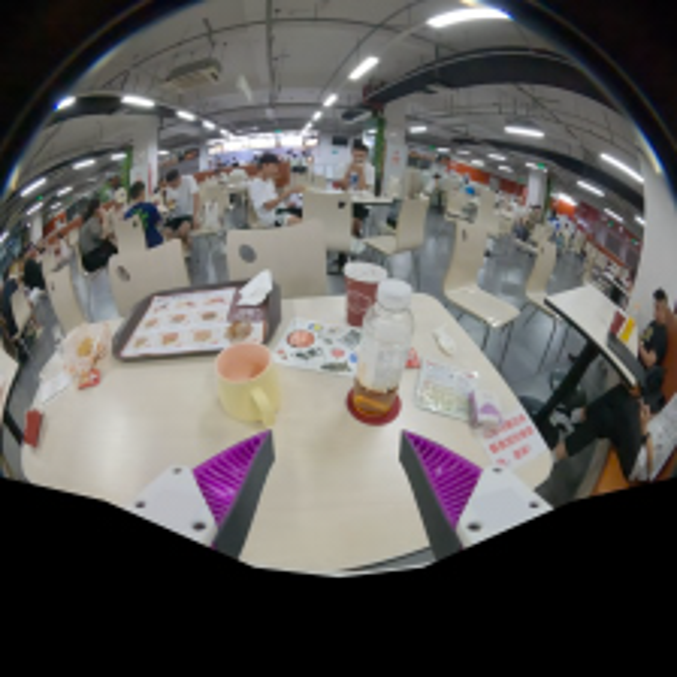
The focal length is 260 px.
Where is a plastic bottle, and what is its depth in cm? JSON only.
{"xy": [388, 321], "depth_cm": 30.1}
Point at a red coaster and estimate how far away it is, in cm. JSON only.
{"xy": [397, 409], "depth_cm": 41.1}
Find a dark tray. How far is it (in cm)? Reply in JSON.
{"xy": [270, 312], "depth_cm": 56.2}
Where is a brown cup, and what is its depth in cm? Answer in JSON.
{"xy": [364, 279], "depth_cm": 51.1}
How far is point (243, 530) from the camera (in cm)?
7.8
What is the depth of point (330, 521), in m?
0.264
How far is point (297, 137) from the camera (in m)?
5.942
